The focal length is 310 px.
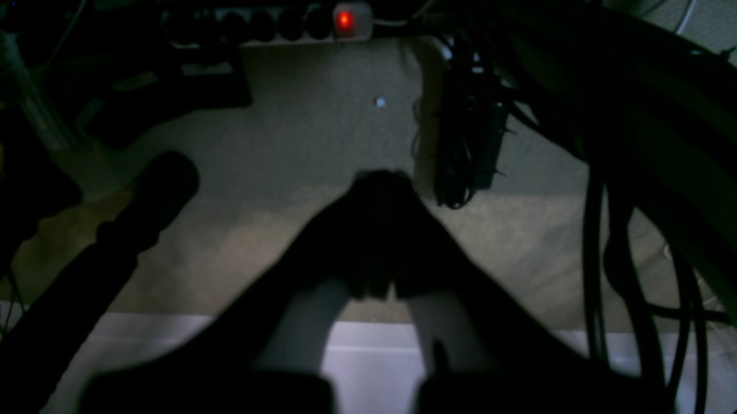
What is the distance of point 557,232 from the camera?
70.4cm

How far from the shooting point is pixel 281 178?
25.03 inches

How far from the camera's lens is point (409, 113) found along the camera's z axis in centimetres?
53.9

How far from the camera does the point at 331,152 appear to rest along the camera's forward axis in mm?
593

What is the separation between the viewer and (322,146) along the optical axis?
0.59 metres

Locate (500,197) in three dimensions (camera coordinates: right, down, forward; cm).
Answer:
(26.2, -2.7, 65.2)

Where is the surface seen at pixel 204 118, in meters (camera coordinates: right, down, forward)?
(-0.308, -0.166, 0.563)

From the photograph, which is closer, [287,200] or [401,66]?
[401,66]

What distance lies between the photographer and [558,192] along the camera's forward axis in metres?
0.64

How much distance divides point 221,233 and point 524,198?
0.69 m

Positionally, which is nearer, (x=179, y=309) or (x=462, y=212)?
(x=462, y=212)

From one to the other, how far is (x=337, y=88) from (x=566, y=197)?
0.51 metres

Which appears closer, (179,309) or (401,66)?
(401,66)

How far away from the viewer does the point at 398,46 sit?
1.563 ft

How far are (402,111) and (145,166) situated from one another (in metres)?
0.53

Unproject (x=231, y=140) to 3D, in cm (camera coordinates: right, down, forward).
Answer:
(-27.0, -13.3, 58.9)

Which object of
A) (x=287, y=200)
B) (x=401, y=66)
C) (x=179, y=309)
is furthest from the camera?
(x=179, y=309)

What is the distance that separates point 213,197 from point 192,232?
0.443ft

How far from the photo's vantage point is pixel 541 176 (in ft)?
2.03

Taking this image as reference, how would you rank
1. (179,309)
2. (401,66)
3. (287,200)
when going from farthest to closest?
(179,309) → (287,200) → (401,66)

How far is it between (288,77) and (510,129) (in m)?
0.39

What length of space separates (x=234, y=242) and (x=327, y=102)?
0.43 m

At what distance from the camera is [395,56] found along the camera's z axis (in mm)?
485
